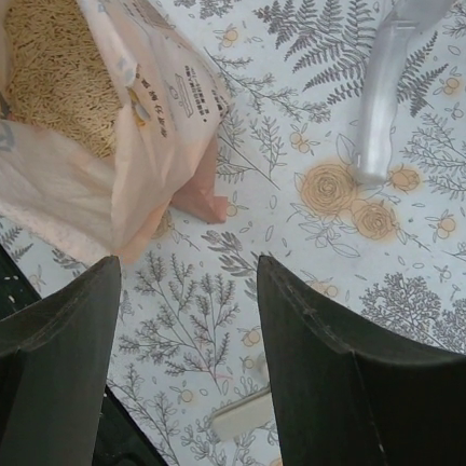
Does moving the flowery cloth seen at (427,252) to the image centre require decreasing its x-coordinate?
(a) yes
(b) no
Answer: (a)
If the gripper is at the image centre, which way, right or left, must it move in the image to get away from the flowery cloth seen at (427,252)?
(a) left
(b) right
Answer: (a)
